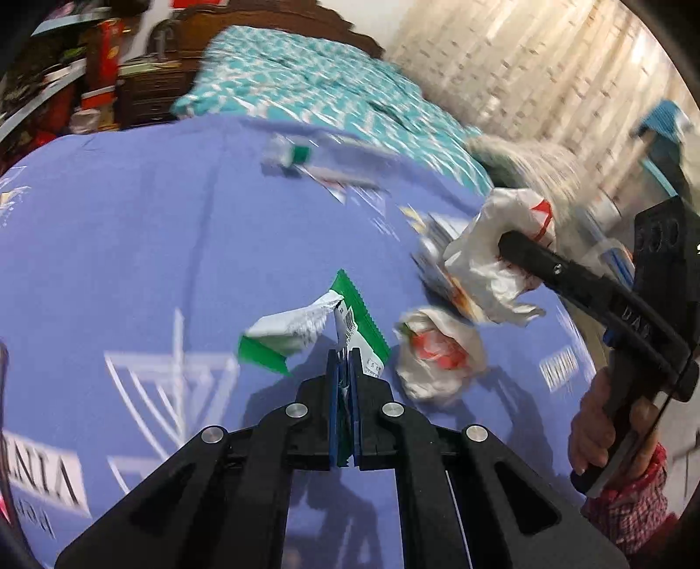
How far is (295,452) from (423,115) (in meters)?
1.34

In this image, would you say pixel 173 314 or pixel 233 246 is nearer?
pixel 173 314

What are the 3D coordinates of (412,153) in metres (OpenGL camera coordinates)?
(0.164, 0.332, -0.559)

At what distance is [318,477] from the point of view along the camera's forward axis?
127 millimetres

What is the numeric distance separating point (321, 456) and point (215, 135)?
0.41 metres

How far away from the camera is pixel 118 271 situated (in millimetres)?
148

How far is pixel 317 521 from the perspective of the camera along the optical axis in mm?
109

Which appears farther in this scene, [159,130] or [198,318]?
[159,130]

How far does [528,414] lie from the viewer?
21.6 cm

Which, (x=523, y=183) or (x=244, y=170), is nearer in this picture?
(x=244, y=170)

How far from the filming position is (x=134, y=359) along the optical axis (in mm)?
122

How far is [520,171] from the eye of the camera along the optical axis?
58.9 cm

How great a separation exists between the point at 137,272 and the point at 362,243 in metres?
0.21

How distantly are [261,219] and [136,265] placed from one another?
124 millimetres

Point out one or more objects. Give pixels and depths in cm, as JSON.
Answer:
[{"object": "blue cloth", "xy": [131, 244], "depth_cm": 16.4}]

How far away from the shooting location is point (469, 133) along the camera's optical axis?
106.9 centimetres

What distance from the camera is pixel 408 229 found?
0.34 metres

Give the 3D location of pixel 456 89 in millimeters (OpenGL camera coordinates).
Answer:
(735, 1330, -1254)
